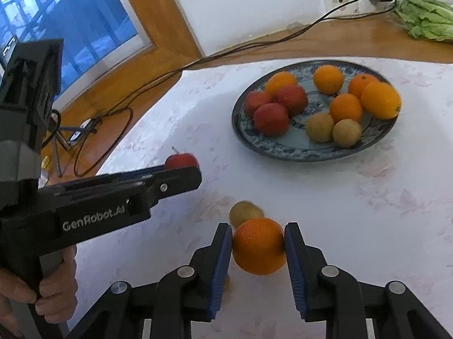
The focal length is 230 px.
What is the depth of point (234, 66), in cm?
39.1
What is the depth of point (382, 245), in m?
0.130
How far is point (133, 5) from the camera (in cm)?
35.2
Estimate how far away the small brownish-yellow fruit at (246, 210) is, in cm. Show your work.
True size ~ 2.3 cm
Edges: (229, 219), (257, 206)
Apparent size = sqrt((257 - 229)**2 + (219 - 206)**2) = 31 px
Depth = focal length * true size / apparent size = 230 * 2.3 / 31 = 17.1 cm
